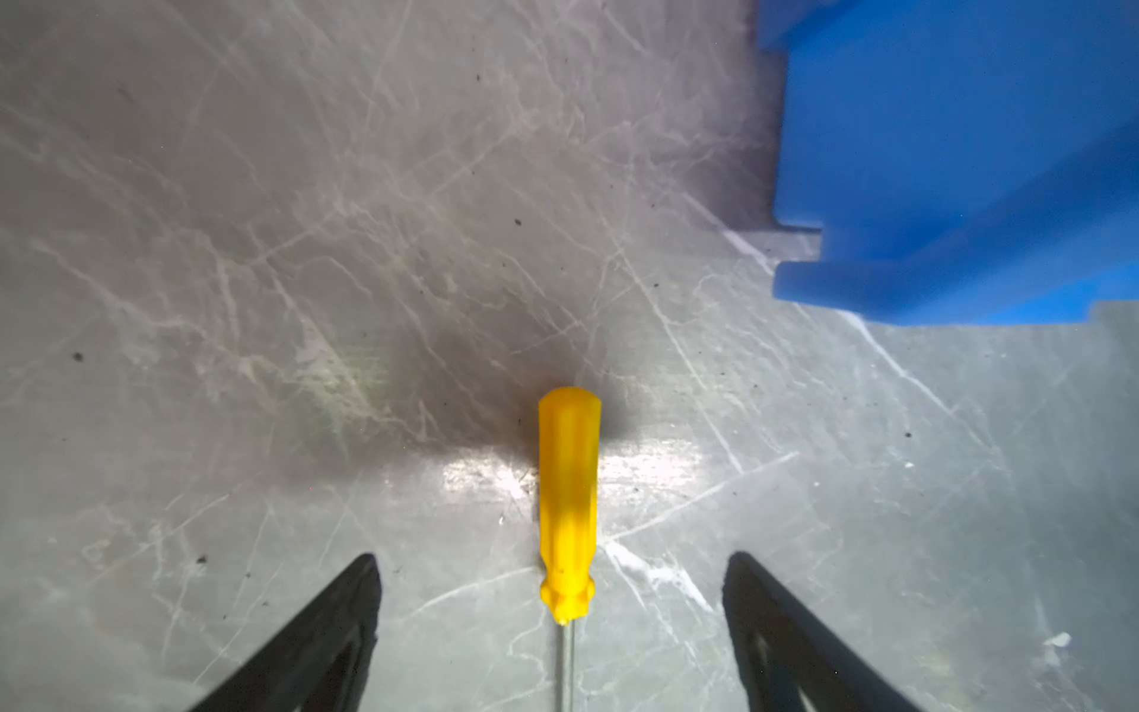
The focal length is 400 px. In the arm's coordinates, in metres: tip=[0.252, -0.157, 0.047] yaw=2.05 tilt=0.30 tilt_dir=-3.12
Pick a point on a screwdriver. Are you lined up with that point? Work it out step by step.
Screwdriver: at (571, 406)
Spot straight below the gripper: (544, 521)
Offset right in the picture ≈ 0.007 m
Offset up in the picture ≈ 0.033 m
Picture right, in the arm's axes = (cos(yaw), sin(yaw)) = (cos(2.05), sin(2.05)) = (-0.461, 0.887)
Picture up, in the arm's axes = (-sin(yaw), cos(yaw)) = (-0.887, -0.461)
Move = offset right × picture right + offset up × picture up = 0.007 × (-0.461, 0.887) + 0.033 × (-0.887, -0.461) = (-0.032, -0.009) m
Target = tip + move = (0.252, -0.157) + (-0.032, -0.009) = (0.220, -0.166) m
Length of the move = √((-0.032)² + (-0.009)²) = 0.033 m
Lined up (within 0.02 m)? 0.033 ≥ 0.02, so no
